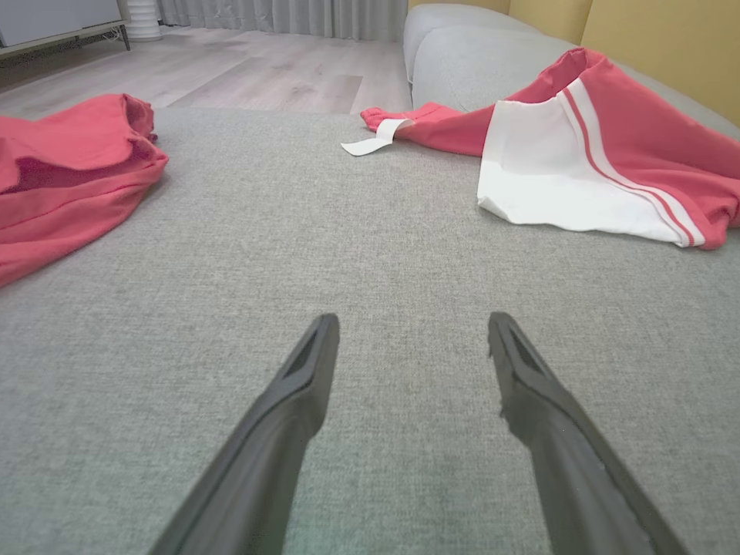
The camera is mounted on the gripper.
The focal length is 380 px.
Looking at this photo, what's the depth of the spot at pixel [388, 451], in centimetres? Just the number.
12.8
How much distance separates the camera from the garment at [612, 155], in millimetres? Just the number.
248
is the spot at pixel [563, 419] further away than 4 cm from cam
Yes.
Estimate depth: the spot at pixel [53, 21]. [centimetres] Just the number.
188.4
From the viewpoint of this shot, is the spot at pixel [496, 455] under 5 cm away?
No.
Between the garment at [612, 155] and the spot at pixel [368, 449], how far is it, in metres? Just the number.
0.253
